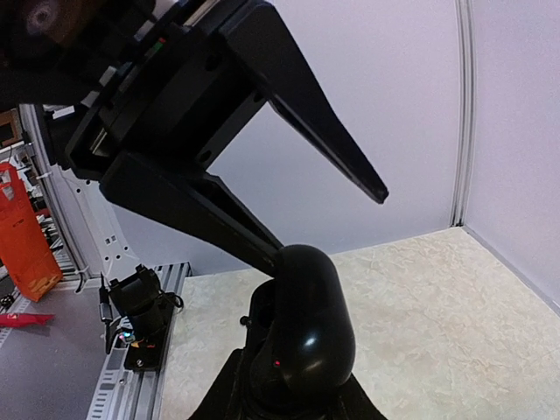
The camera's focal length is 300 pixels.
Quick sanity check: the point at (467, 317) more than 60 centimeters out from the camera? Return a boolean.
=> false
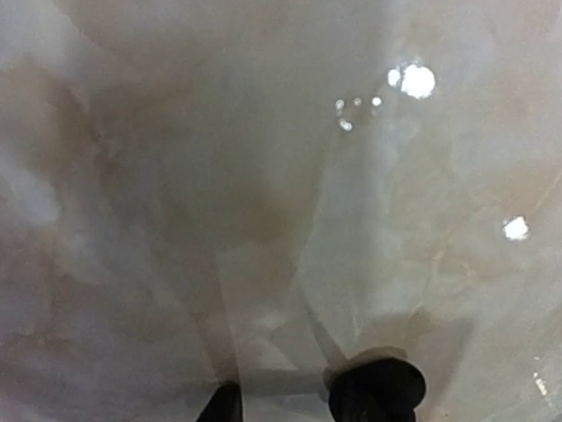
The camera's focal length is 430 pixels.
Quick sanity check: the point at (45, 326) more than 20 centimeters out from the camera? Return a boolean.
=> false
